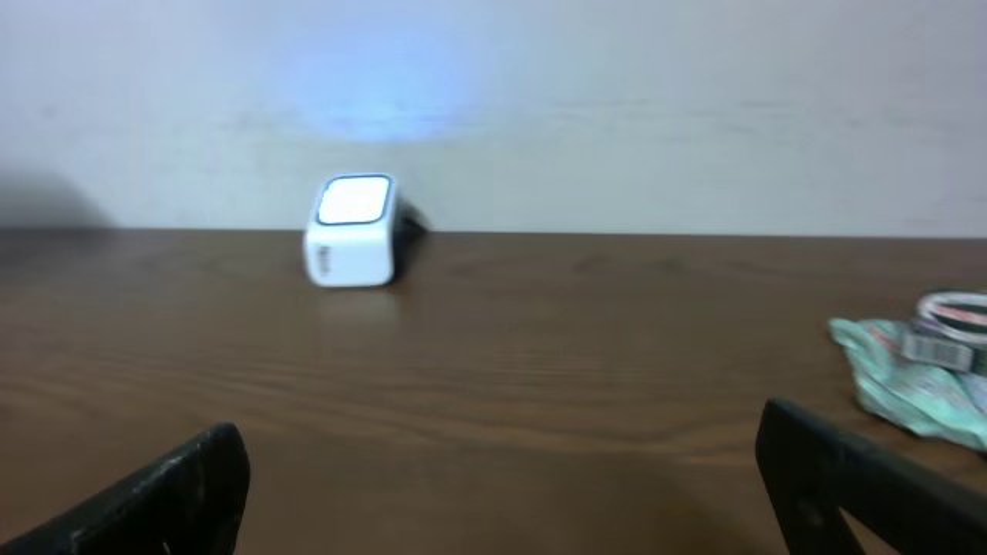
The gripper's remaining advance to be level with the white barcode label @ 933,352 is 0.202 m.
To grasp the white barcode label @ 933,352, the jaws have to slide right.
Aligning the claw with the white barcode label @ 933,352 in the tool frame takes 0.286 m to the right and 0.107 m down.
